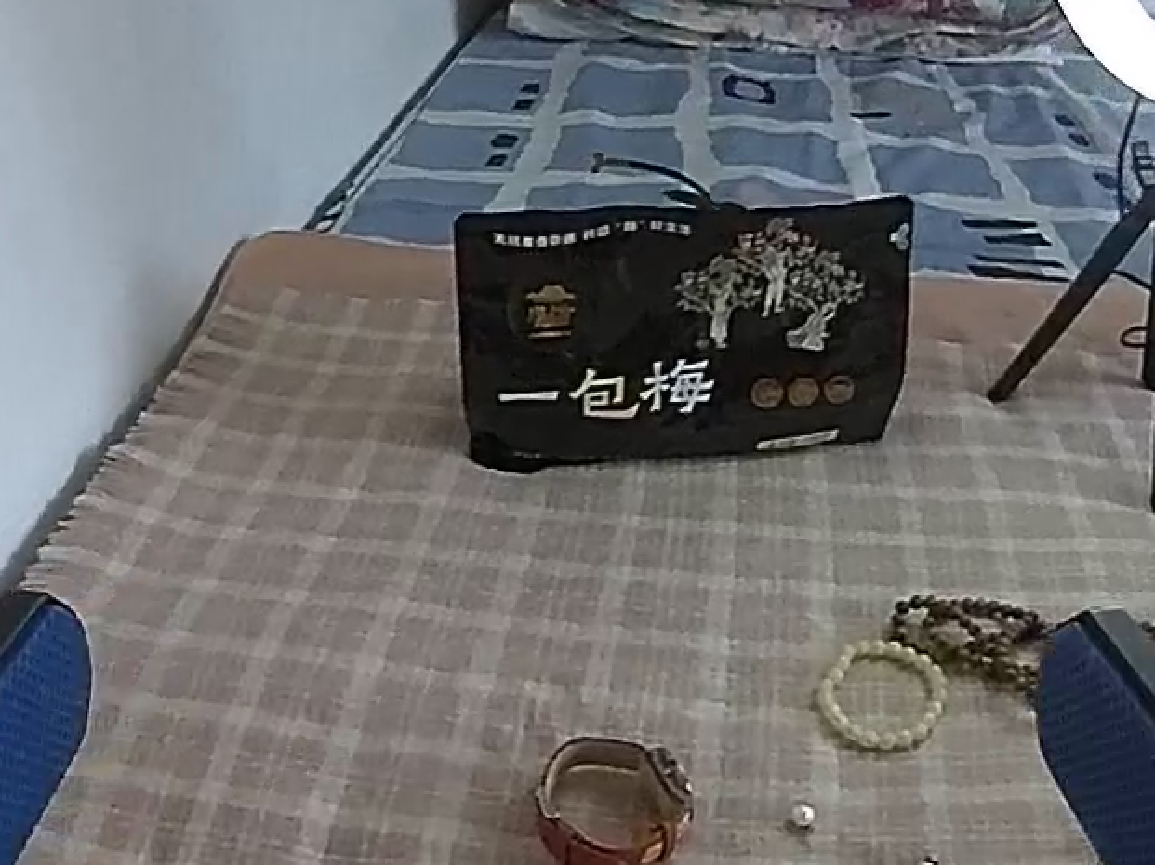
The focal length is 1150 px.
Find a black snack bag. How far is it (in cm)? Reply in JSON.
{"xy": [689, 335], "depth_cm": 59.2}
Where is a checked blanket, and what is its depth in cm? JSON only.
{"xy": [363, 599], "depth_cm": 52.0}
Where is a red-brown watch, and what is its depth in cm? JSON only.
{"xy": [614, 810], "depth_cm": 41.5}
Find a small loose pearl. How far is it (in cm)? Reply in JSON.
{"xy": [804, 813], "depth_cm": 40.6}
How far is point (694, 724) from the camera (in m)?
0.45
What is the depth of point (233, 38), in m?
0.77
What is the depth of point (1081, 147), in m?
1.09
